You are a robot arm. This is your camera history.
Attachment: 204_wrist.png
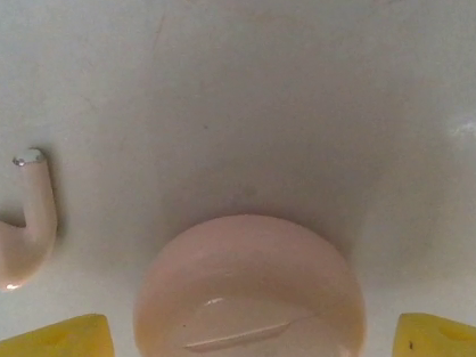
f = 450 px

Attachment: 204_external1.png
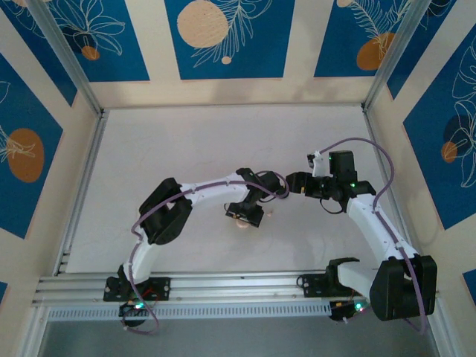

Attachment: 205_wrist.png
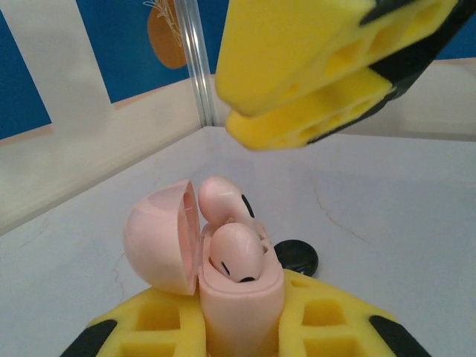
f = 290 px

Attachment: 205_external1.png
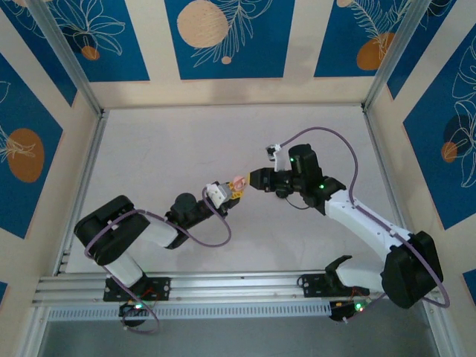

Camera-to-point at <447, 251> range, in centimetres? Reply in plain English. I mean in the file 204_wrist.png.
Along the camera's viewing axis, the point at <447, 251> is 9.9 cm out.
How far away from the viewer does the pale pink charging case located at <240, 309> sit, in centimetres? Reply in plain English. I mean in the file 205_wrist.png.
The pale pink charging case located at <240, 309> sits 6.5 cm from the camera.
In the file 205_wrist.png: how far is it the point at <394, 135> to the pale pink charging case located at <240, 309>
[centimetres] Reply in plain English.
The pale pink charging case located at <240, 309> lies at a distance from the point at <394, 135> of about 64.1 cm.
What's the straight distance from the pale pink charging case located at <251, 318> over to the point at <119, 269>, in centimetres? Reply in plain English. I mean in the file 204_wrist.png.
distance from the pale pink charging case located at <251, 318> to the point at <119, 269> is roughly 3.7 cm
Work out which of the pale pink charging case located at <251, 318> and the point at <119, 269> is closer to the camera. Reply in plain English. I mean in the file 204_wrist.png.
Comparing the pale pink charging case located at <251, 318> and the point at <119, 269>, the smaller distance from the camera belongs to the pale pink charging case located at <251, 318>.
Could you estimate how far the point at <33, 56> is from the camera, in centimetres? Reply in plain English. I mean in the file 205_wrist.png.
Measured from the camera, the point at <33, 56> is 48.0 cm away.
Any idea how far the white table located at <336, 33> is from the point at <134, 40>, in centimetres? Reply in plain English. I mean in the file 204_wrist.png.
The 3D distance between the white table located at <336, 33> and the point at <134, 40> comes to 3.7 cm.
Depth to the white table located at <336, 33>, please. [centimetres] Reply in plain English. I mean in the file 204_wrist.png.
The distance between the lens and the white table located at <336, 33> is 7.9 cm.
